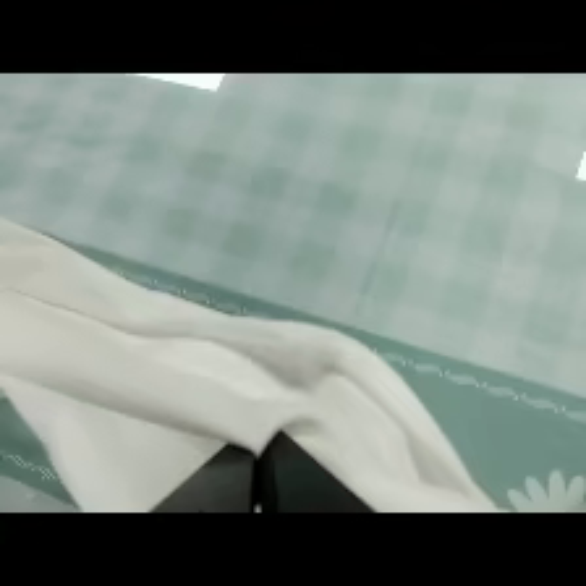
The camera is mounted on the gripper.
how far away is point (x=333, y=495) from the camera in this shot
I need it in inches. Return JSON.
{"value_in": 5.5}
